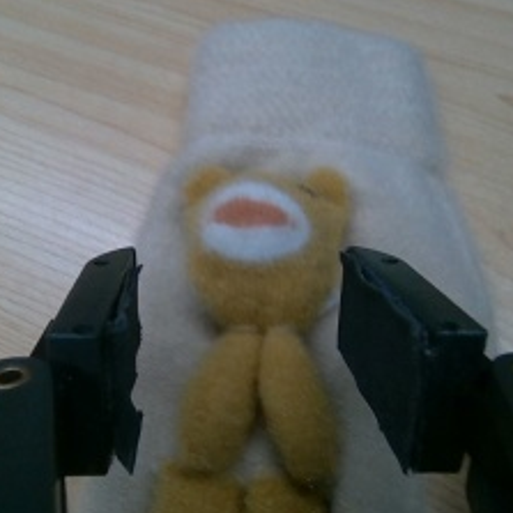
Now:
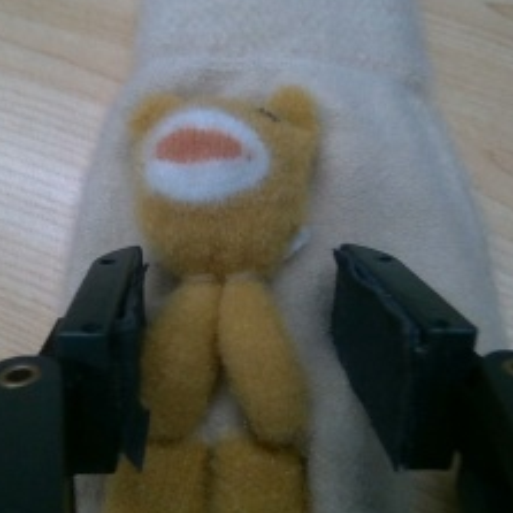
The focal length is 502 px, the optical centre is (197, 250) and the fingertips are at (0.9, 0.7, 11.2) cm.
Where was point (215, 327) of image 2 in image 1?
[256, 372]
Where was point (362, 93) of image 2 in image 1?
[386, 173]
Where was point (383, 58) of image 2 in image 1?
[403, 143]
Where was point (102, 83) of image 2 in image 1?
[153, 152]
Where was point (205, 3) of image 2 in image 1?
[249, 89]
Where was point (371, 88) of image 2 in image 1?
[394, 169]
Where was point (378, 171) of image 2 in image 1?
[399, 241]
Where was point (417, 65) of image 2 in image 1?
[434, 150]
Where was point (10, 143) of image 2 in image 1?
[69, 202]
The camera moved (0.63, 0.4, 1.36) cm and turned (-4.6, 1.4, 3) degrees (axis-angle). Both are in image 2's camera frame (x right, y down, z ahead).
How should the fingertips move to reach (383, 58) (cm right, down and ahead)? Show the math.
Match in image 1: (403, 143)
Lens distortion: small
With the camera's turn undone = (403, 143) rotated by (4.6, -1.4, -3) degrees = (386, 91)
Parallax in y = 91 - 58 = 33 px
Pixels from centre = 91 - 250 = -159 px
Depth = (focal length * move down - pixels from centre * move ahead) / parallax = (502 * 0.4 - (-159) * 1.36) / 33 = (200.8 - (-216.24)) / 33 = 417.04 / 33 = 12.6 cm
Right of the camera = (x - centre x) * depth / focal length = (383 - 197) * 12.6 / 502 = 4.7 cm
Down from the camera = (y - centre y) * depth / focal length = (58 - 250) * 12.6 / 502 = -4.8 cm
Offset = (right, down, depth) - fingertips = (4.7, -4.8, 12.6) - (0.9, 0.7, 11.2) = (3.8, -5.5, 1.4) cm
Between the fingers? no
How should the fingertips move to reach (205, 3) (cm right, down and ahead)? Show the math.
Match in image 1: (249, 89)
Lens distortion: small
With the camera's turn undone = (249, 89) rotated by (4.6, -1.4, -3) degrees = (228, 41)
Parallax in y = 41 - 3 = 38 px
Pixels from centre = 41 - 250 = -209 px
Depth = (focal length * move down - pixels from centre * move ahead) / parallax = (502 * 0.4 - (-209) * 1.36) / 38 = (200.8 - (-284.24)) / 38 = 485.04 / 38 = 12.8 cm
Right of the camera = (x - centre x) * depth / focal length = (205 - 197) * 12.8 / 502 = 0.2 cm
Down from the camera = (y - centre y) * depth / focal length = (3 - 250) * 12.8 / 502 = -6.3 cm
Offset = (right, down, depth) - fingertips = (0.2, -6.3, 12.8) - (0.9, 0.7, 11.2) = (-0.7, -7.0, 1.6) cm
Between the fingers? no
